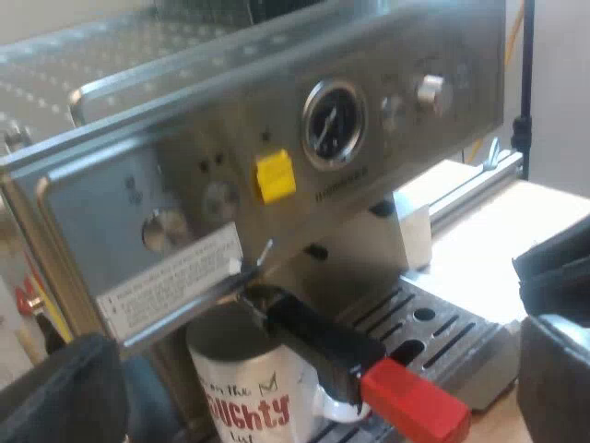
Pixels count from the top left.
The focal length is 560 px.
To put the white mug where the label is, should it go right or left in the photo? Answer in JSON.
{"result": "left"}
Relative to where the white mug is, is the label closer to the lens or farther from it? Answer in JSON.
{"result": "closer"}
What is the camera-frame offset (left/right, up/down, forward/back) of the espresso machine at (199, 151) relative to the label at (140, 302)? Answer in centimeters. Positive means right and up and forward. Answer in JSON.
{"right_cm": 2.6, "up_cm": 6.4, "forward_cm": -0.4}
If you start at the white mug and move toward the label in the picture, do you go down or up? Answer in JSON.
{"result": "up"}
